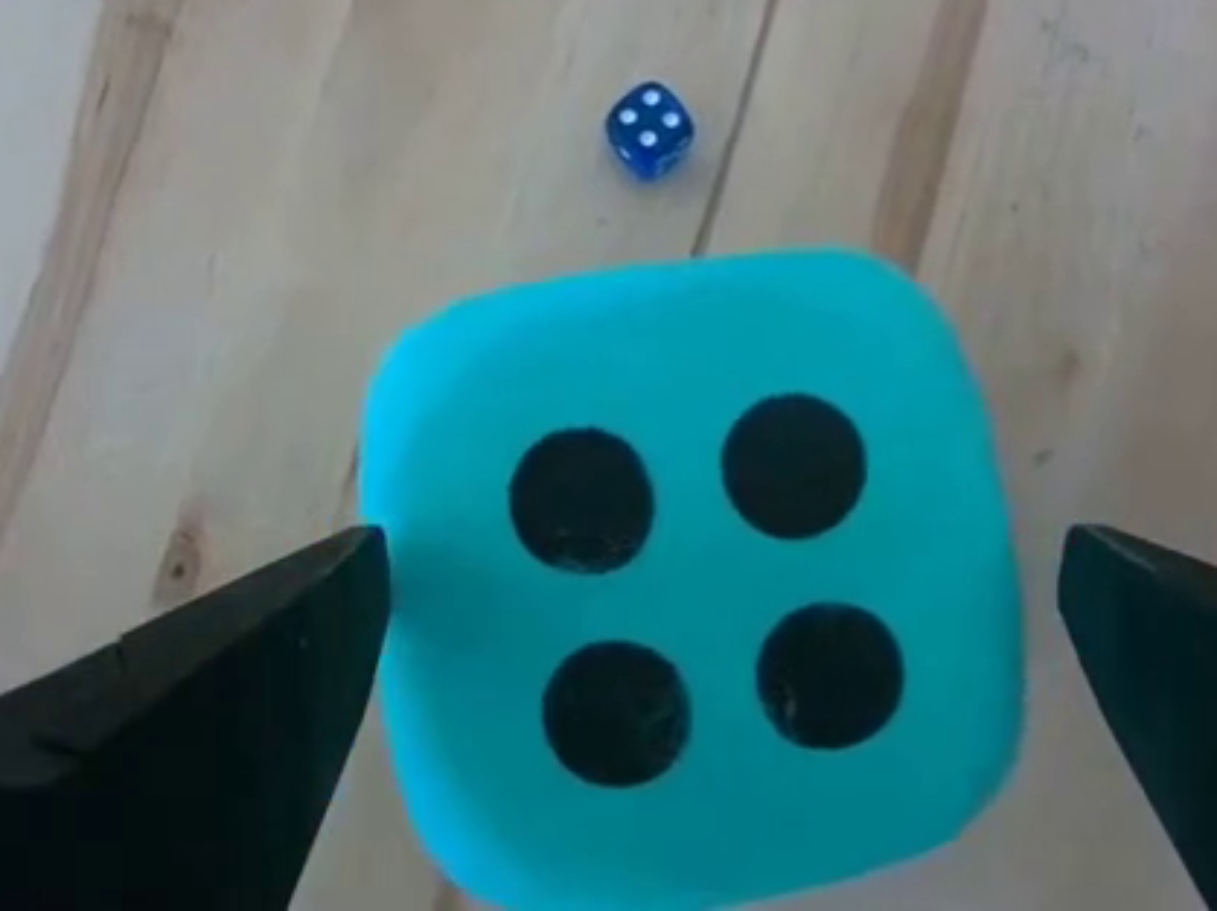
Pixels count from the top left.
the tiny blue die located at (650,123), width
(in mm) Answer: approx. 16 millimeters
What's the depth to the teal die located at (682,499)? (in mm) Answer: approx. 114 millimeters
